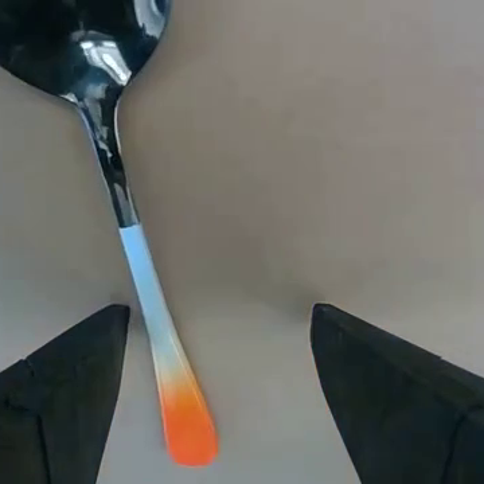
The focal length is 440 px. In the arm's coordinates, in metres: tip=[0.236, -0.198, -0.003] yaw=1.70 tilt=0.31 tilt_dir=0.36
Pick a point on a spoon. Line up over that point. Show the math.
Spoon: at (135, 256)
Spot straight below the gripper: (210, 276)
Offset right in the picture ≈ -0.021 m
Offset up in the picture ≈ 0.013 m
Picture right, in the arm's axes = (cos(yaw), sin(yaw)) = (cos(1.70), sin(1.70)) = (-0.129, 0.992)
Picture up, in the arm's axes = (-sin(yaw), cos(yaw)) = (-0.992, -0.129)
Move = offset right × picture right + offset up × picture up = -0.021 × (-0.129, 0.992) + 0.013 × (-0.992, -0.129) = (-0.010, -0.023) m
Target = tip + move = (0.236, -0.198) + (-0.010, -0.023) = (0.226, -0.221) m
Length of the move = √((-0.010)² + (-0.023)²) = 0.025 m
Lined up before moving (within 0.02 m)? 0.025 ≥ 0.02, so no
